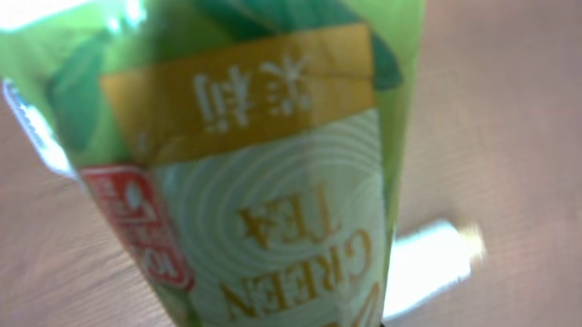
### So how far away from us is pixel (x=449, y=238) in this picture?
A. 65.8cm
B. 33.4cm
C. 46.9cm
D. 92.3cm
B.

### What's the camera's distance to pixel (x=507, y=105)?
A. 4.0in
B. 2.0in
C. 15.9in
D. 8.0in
C.

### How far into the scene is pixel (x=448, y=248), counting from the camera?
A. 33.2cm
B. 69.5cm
A.

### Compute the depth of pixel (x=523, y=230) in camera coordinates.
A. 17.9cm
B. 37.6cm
B.

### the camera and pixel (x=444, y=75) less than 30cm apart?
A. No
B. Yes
A.

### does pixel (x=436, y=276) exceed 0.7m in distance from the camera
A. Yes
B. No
B.

